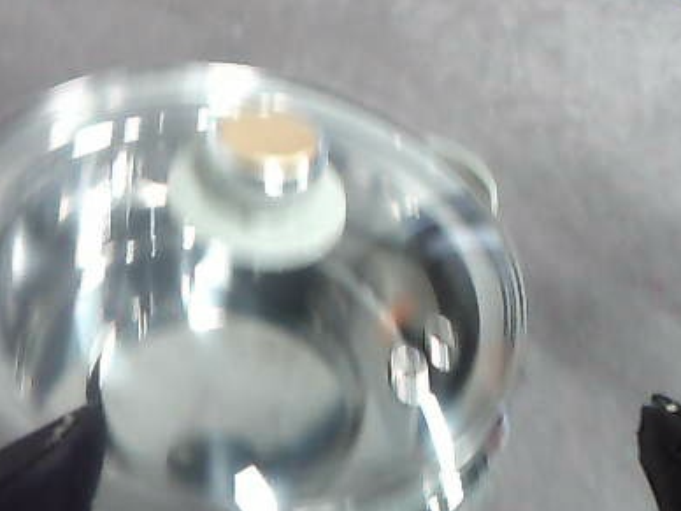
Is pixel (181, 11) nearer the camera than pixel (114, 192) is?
no
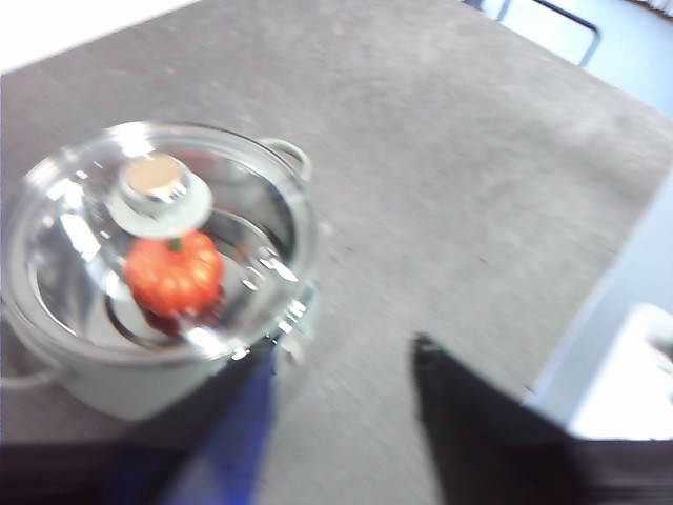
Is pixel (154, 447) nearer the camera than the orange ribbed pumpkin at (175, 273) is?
yes
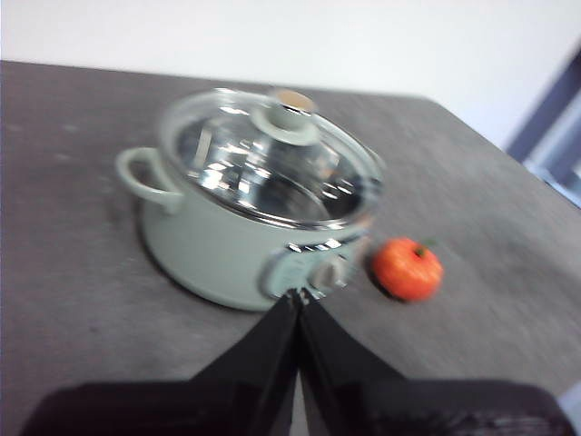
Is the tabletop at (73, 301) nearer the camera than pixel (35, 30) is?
yes
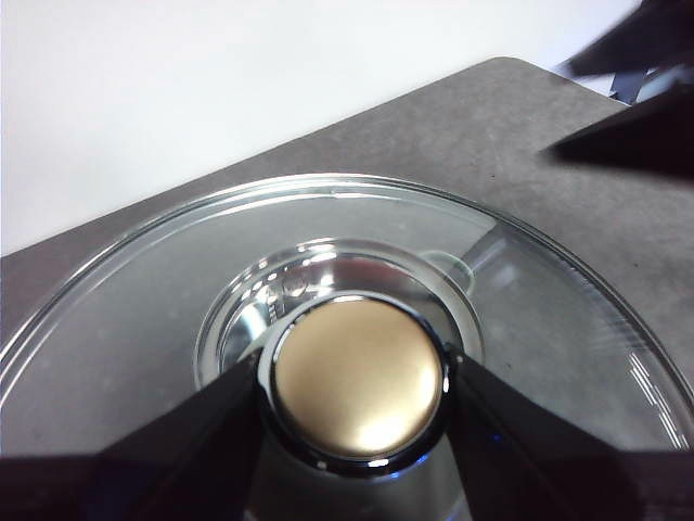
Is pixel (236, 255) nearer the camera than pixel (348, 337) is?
no
